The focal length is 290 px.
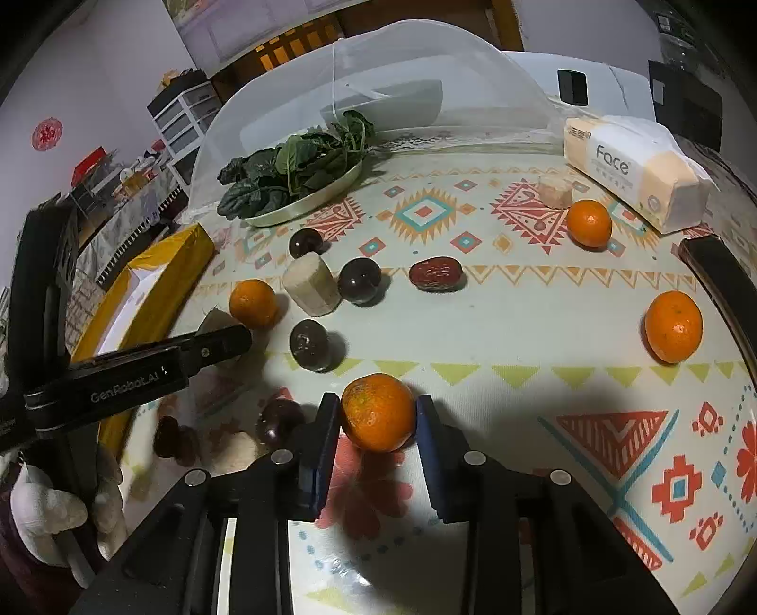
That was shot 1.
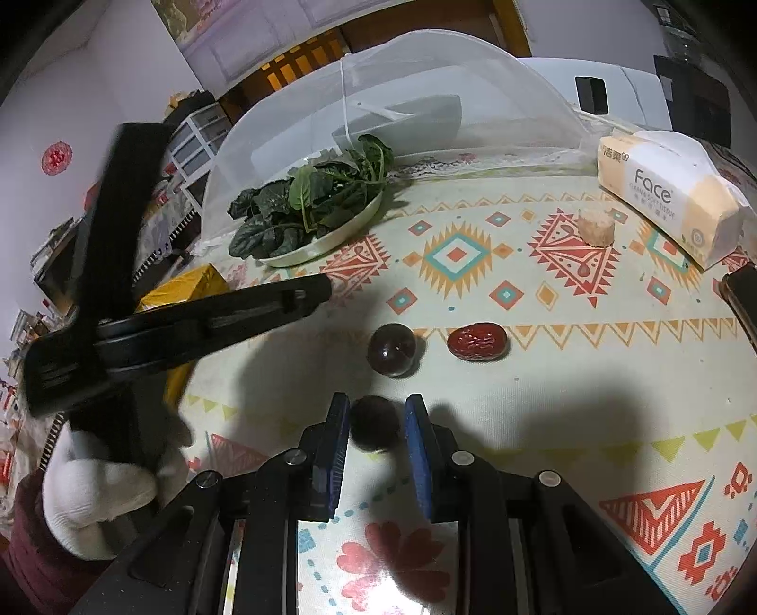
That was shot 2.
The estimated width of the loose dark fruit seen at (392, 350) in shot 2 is 2.5 cm.
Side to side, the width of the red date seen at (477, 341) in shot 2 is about 2.0 cm.
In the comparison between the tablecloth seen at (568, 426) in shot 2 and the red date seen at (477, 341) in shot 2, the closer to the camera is the tablecloth.
